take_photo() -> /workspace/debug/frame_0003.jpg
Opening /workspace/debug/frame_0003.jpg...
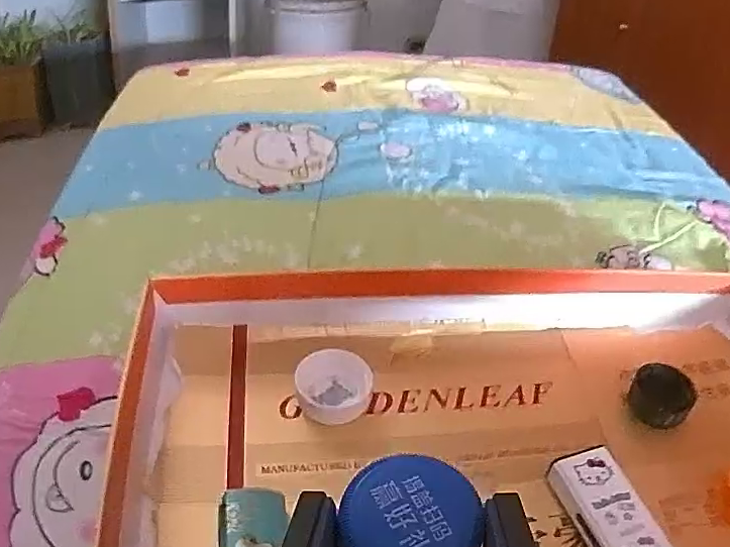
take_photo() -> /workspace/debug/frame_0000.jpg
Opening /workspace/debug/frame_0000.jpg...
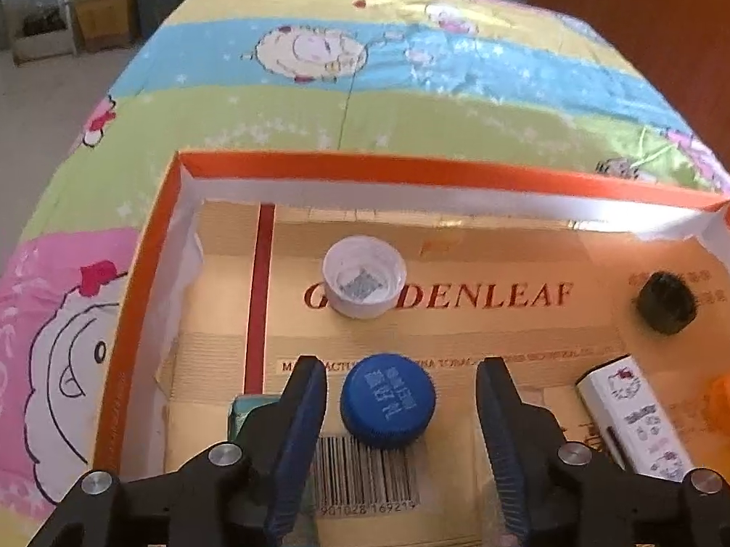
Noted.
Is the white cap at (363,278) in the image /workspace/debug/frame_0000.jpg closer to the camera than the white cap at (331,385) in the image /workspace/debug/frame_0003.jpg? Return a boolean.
true
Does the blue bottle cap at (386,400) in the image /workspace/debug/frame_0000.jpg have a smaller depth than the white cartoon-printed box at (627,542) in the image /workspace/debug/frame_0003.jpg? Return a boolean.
true
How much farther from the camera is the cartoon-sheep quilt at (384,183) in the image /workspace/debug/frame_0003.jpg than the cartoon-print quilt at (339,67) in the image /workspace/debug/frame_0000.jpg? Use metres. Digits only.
0.085
